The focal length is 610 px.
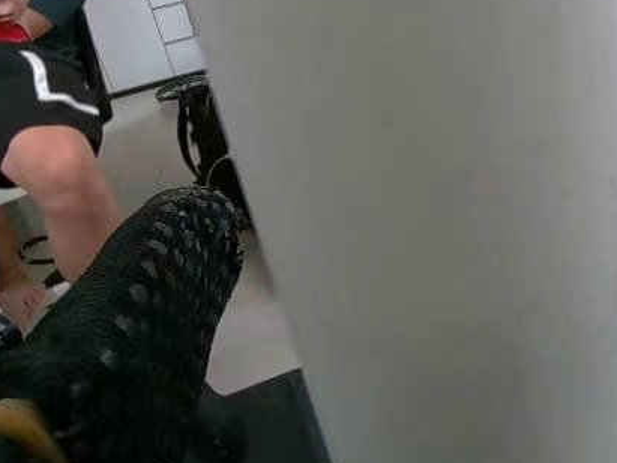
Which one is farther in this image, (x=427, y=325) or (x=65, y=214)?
(x=65, y=214)

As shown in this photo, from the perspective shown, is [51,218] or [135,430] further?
[51,218]

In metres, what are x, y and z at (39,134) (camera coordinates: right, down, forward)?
(-0.392, -0.145, 0.921)

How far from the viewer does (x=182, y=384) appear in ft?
0.253

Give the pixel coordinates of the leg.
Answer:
(415, 166)

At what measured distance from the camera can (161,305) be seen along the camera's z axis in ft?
0.243

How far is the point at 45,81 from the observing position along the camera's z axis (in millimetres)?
954

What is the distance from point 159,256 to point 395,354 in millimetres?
32

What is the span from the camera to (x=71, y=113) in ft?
3.133

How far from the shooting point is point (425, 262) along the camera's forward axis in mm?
61

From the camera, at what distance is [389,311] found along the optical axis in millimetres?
62

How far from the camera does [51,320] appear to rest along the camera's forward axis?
0.068 metres

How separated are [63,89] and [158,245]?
986mm

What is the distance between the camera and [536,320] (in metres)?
0.064

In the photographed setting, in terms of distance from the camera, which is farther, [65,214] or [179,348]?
[65,214]

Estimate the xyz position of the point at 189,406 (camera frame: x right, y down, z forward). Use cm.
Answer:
(-1.4, 2.2, 8.0)
